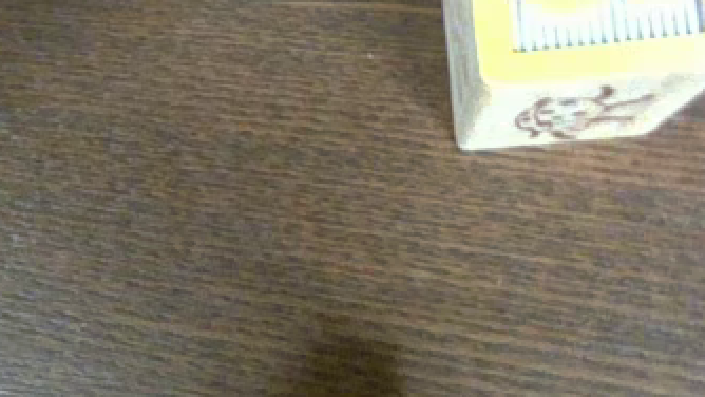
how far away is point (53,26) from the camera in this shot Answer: 12.9 cm.
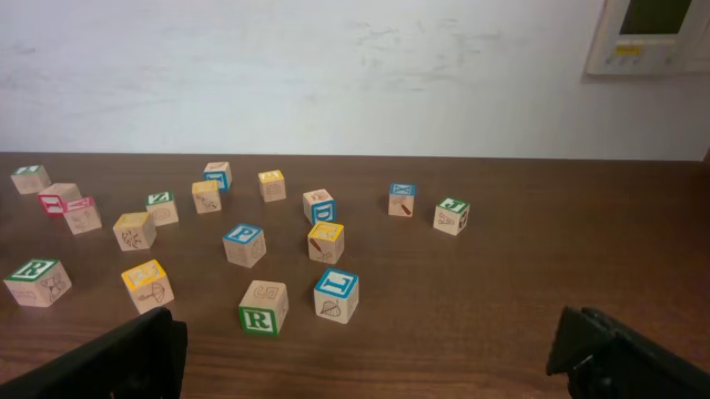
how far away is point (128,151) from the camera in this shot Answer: 64.3 cm.
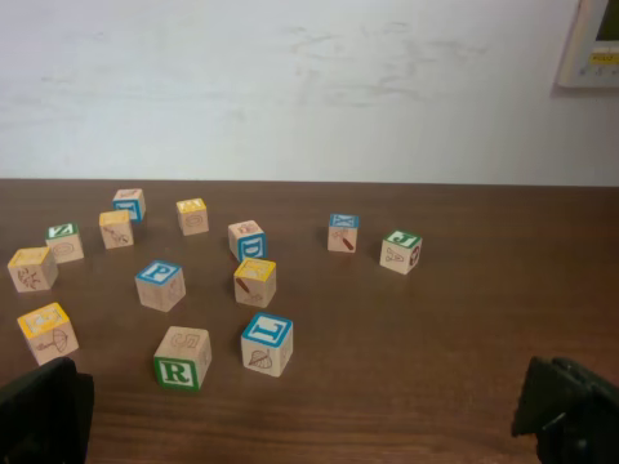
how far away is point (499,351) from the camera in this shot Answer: 34.1 cm.
